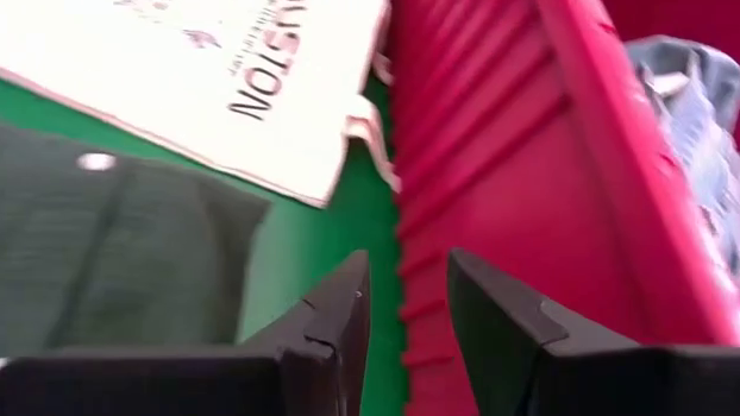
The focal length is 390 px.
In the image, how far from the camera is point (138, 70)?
27.3cm

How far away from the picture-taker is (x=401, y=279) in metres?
0.29

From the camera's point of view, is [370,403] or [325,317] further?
[370,403]

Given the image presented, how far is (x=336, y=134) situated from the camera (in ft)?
1.02

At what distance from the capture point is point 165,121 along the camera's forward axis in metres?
0.27

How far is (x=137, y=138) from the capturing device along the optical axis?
25.7cm

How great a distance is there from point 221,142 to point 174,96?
0.05 m

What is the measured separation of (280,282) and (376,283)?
7.2 centimetres

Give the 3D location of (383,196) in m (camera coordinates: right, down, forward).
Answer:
(0.012, -0.010, 0.327)

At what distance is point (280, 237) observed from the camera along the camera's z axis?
272mm

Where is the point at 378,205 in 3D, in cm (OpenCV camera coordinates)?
(0.7, -0.2, 32.1)

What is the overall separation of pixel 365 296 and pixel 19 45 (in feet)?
0.99

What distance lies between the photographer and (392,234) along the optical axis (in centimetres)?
31.3

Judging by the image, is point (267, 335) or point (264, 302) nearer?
point (267, 335)

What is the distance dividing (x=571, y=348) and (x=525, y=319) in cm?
1.0

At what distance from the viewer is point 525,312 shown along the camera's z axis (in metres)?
0.07

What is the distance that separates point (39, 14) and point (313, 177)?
215 mm

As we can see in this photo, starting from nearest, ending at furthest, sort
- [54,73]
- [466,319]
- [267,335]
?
[267,335] < [466,319] < [54,73]

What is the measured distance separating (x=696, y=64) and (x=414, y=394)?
1.148 ft

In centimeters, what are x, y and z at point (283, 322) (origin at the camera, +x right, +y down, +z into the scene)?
(-1.5, 1.9, 6.5)

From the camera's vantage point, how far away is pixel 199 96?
285 millimetres

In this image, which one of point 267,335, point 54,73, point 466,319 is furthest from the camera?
point 54,73

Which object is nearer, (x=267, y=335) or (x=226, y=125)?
(x=267, y=335)
